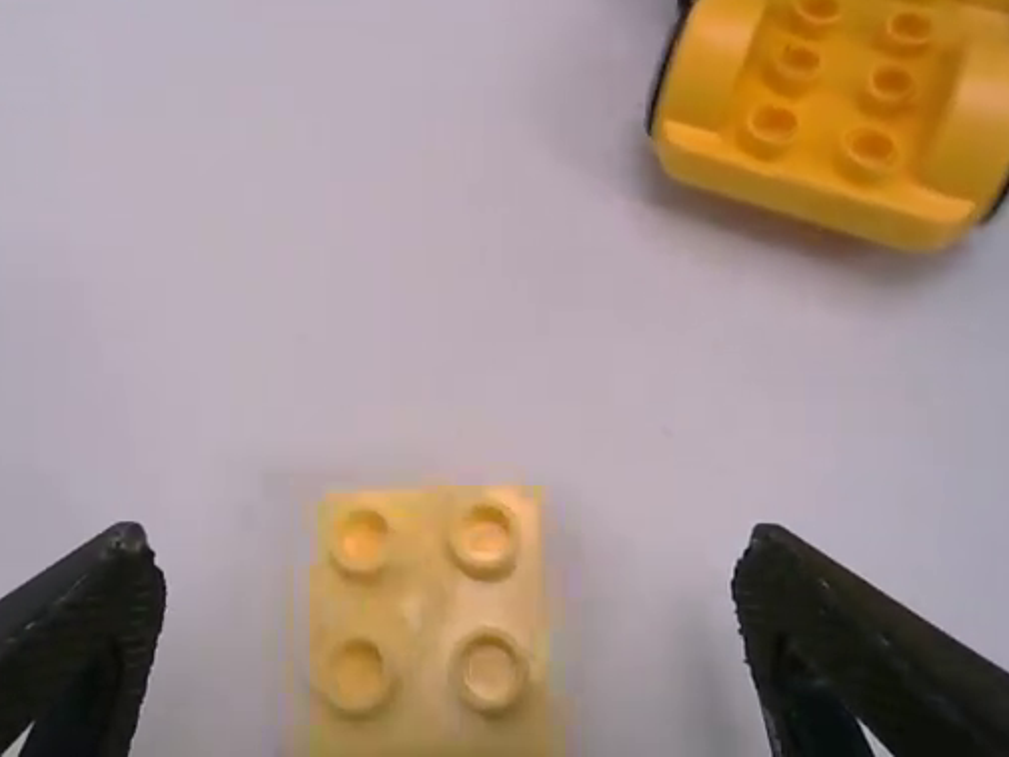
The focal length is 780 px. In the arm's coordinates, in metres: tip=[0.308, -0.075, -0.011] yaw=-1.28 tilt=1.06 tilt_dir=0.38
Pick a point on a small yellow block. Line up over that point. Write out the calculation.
Small yellow block: pixel (432, 622)
Where the gripper would land: (442, 568)
Offset right in the picture ~ -0.001 m
Offset up in the picture ~ -0.007 m
Picture right, in the arm's axes = (cos(yaw), sin(yaw)) = (cos(-1.28), sin(-1.28)) = (0.287, -0.958)
Picture up, in the arm's axes = (-sin(yaw), cos(yaw)) = (0.958, 0.287)
Move = offset right * picture right + offset up * picture up = -0.001 * (0.287, -0.958) + (-0.007) * (0.958, 0.287) = (-0.007, -0.001) m
Goal = tip + move = (0.308, -0.075) + (-0.007, -0.001) = (0.301, -0.076) m
Length of the move = sqrt((-0.007)**2 + (-0.001)**2) = 0.007 m
Lined up before moving (within 0.02 m)? 0.007 < 0.02, so yes
